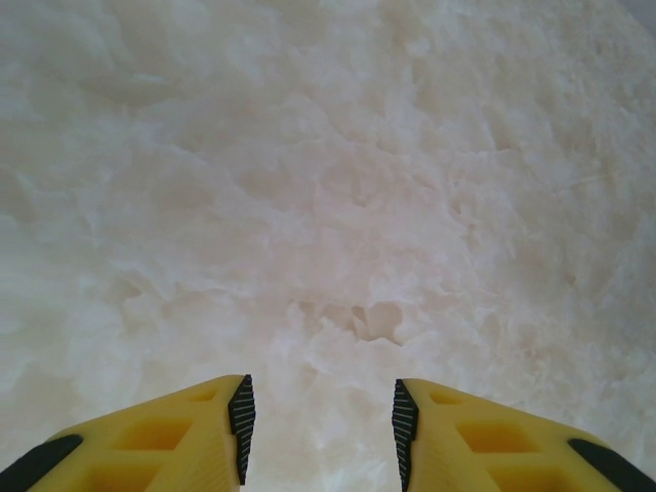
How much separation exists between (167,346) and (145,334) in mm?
12

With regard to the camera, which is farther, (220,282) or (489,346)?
(489,346)

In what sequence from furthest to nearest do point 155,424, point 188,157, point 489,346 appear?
point 489,346 → point 188,157 → point 155,424

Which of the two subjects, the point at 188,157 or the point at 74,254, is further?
the point at 188,157

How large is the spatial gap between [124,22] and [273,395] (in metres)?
0.21

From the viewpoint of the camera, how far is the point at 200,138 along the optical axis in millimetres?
216

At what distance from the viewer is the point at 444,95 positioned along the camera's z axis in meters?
0.31

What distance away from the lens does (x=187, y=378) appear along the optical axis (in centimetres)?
20.2

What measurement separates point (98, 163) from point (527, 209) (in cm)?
32.2

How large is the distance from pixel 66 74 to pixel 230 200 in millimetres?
96

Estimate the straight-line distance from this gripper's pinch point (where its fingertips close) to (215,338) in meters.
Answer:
0.13

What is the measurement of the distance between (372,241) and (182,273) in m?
0.12

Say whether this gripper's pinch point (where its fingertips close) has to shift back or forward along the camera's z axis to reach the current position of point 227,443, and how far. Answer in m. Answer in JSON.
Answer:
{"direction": "back", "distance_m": 0.019}

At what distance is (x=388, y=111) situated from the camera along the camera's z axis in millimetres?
281

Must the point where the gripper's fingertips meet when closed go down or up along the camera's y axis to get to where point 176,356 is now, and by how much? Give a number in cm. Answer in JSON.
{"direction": "down", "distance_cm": 1.9}

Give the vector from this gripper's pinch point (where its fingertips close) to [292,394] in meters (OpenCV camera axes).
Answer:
(-0.017, 0.048, 0.134)

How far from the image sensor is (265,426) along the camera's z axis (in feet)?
0.72

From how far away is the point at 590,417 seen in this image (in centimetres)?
36.1

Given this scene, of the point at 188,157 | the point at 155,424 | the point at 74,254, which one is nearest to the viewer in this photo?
the point at 155,424

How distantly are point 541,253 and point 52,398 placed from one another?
0.36 metres

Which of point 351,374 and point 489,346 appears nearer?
point 351,374

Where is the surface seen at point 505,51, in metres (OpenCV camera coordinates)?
(0.162, -0.174, 0.350)

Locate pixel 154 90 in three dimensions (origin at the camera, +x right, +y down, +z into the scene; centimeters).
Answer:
(-8.6, -8.2, 20.7)

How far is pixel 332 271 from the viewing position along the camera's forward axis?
0.25 meters

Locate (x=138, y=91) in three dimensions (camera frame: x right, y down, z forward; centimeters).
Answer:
(-9.3, -8.0, 20.3)

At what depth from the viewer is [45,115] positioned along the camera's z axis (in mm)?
183

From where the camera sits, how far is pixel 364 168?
0.27 m
